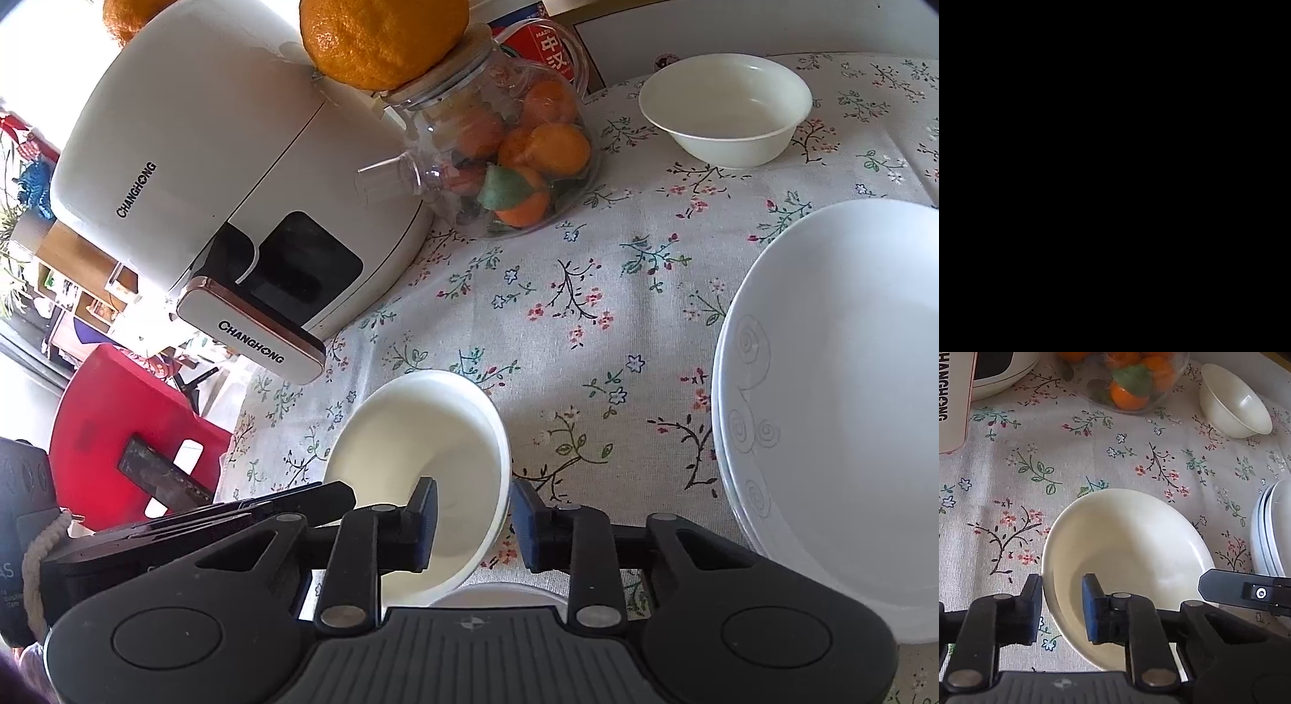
the cream bowl near 1131,558 depth	21.0 centimetres
the spot at pixel 1222,452 depth	36.2 centimetres
the spot at pixel 1041,680 depth	5.9 centimetres
the spot at pixel 1248,599 depth	16.0 centimetres
the spot at pixel 1075,366 depth	30.8 centimetres
the spot at pixel 1126,359 depth	27.2 centimetres
the spot at pixel 1269,549 camera distance	26.4 centimetres
